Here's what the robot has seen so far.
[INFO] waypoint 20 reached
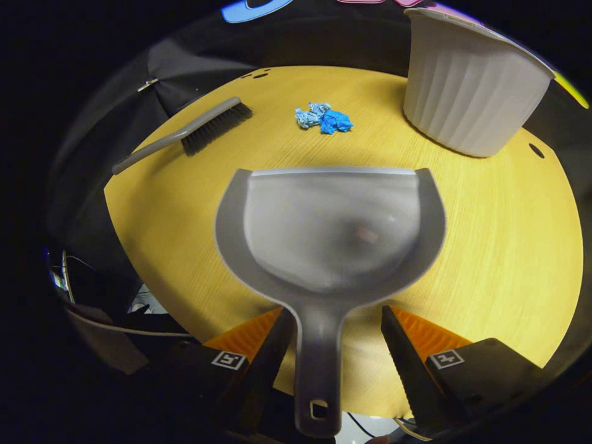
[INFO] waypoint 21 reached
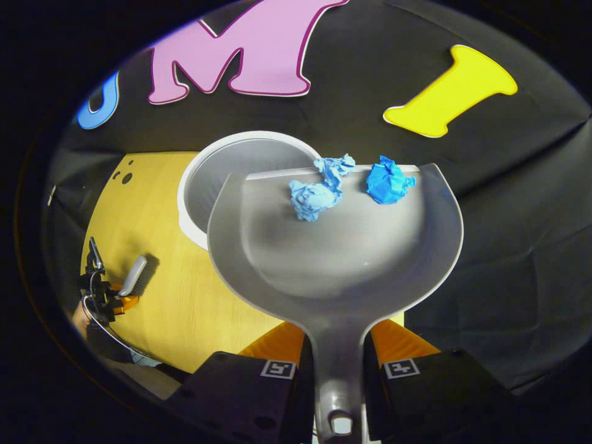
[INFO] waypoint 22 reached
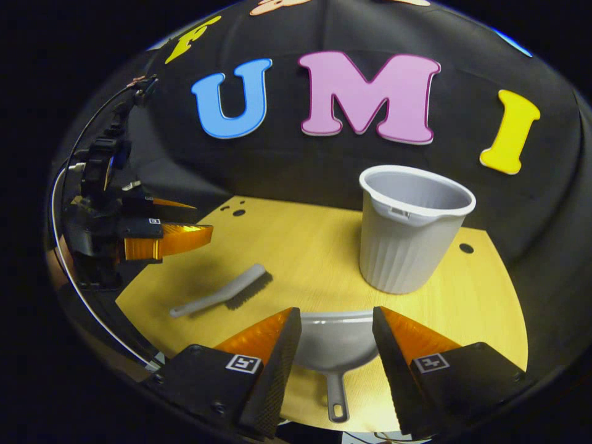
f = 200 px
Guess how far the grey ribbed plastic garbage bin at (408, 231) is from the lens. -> 0.252m.
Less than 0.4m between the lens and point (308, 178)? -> No.
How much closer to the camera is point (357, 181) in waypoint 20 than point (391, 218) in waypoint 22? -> 0.071m.
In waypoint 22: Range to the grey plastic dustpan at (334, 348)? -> 0.264m.
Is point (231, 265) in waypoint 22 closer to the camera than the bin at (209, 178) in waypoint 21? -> No.
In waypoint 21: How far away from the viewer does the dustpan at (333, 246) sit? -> 0.170m.
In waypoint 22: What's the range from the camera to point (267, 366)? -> 0.069m.
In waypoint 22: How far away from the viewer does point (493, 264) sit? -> 0.341m.
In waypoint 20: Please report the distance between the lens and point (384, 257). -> 0.159m.
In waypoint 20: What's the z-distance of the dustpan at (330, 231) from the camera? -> 0.181m.
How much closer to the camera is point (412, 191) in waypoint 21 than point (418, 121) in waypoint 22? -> 0.198m.
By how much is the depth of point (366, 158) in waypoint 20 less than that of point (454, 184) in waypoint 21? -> 0.282m.
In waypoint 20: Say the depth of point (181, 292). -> 0.194m.
